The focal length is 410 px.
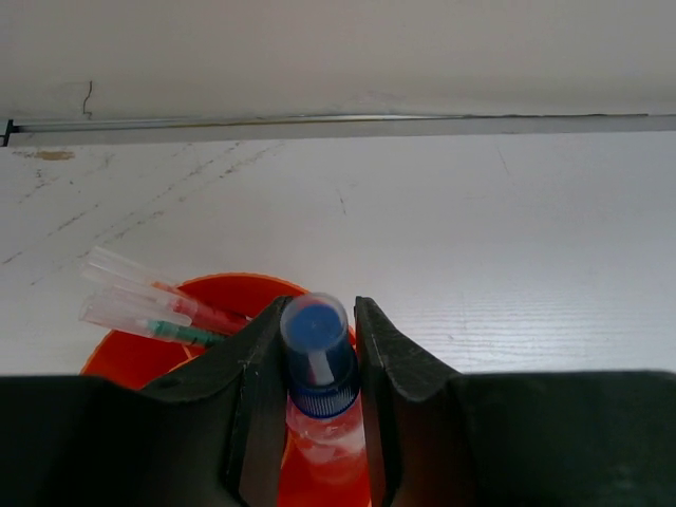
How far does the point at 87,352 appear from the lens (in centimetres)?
28.5

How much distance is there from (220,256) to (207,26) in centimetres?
16.5

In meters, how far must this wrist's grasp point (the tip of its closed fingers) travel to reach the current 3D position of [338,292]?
0.161

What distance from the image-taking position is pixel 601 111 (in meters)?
0.405

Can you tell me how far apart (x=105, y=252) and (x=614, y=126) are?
46.2 centimetres

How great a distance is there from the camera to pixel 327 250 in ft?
1.056

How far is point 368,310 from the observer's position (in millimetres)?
126

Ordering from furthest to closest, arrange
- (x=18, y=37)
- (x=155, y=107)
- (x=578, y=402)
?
(x=155, y=107)
(x=18, y=37)
(x=578, y=402)

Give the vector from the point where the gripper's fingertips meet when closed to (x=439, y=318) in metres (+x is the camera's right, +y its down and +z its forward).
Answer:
(0.079, 0.028, 0.158)

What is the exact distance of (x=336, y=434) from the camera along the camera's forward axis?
0.443 ft

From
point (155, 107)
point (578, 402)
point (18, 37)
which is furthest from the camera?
point (155, 107)

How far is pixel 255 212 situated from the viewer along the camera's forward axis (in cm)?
33.1

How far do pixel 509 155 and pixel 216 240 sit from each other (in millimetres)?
261

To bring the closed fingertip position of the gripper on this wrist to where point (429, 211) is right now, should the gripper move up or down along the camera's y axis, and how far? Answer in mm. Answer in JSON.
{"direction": "up", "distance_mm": 55}

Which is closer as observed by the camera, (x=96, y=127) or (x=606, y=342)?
(x=606, y=342)

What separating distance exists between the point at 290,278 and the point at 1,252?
219 millimetres

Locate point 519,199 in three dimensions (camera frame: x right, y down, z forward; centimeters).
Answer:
(15.1, -5.1, 34.8)

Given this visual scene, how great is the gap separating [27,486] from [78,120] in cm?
42.4

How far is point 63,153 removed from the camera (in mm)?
342

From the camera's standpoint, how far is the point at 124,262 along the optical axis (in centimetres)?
30.7

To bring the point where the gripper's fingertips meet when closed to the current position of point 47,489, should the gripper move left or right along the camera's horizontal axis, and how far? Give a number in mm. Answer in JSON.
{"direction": "left", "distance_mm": 17}

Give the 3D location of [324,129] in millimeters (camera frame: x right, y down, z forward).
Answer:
(-15, -117, 370)

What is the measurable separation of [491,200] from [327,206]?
13.8 centimetres

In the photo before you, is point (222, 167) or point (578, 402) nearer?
point (578, 402)

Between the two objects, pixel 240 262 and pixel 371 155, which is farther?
pixel 371 155

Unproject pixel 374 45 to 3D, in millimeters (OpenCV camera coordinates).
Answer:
(26, -164, 316)

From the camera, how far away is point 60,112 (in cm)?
36.2
